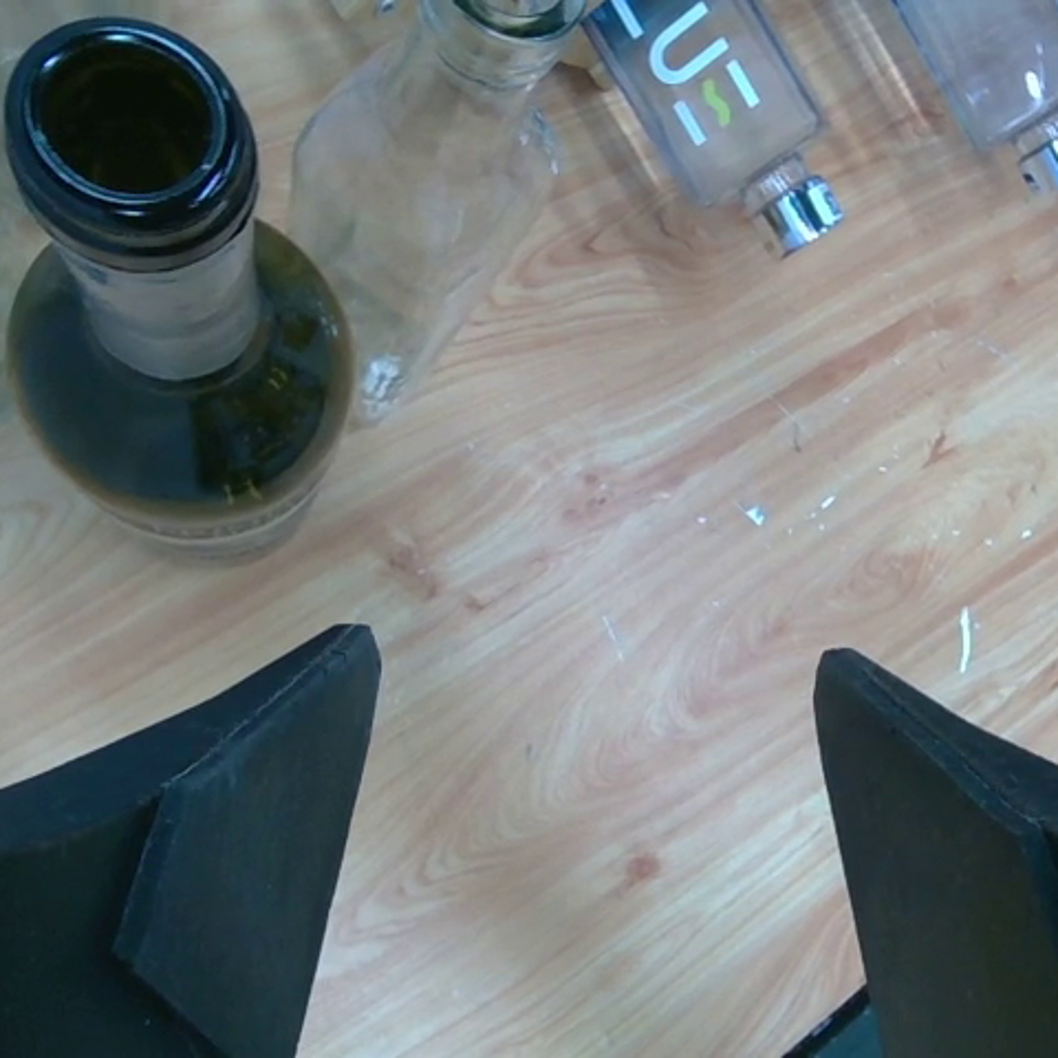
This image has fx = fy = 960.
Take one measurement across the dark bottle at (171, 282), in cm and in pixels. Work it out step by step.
Physical span: about 6.1 cm
Edge pixels: (10, 362), (277, 231)
Span in pixels = sqrt((277 - 10)^2 + (362 - 231)^2) = 297 px
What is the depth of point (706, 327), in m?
0.463
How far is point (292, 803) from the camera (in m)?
0.111
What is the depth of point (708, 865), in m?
0.440
